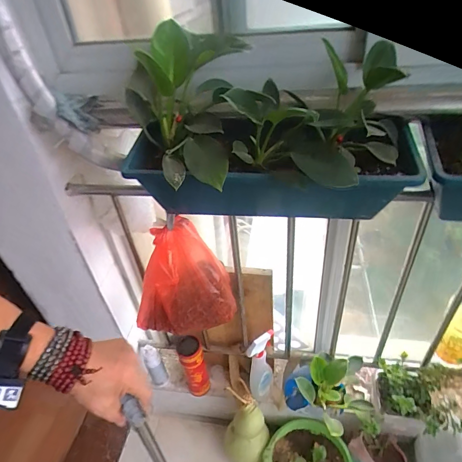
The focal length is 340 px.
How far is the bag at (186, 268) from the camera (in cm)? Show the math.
Edge pixels: (181, 215), (181, 334)
True size: about 28.3 cm
Size in pixels = 334 - 215 = 119 px
Distance = focal length * true size / size in pixels = 340 * 28.3 / 119 = 80.9 cm
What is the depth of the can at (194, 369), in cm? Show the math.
Edge pixels: (185, 335), (202, 395)
True size: about 20.7 cm
Size in pixels = sqrt((202 - 185)^2 + (395 - 335)^2) = 62 px
Distance = focal length * true size / size in pixels = 340 * 20.7 / 62 = 113.5 cm
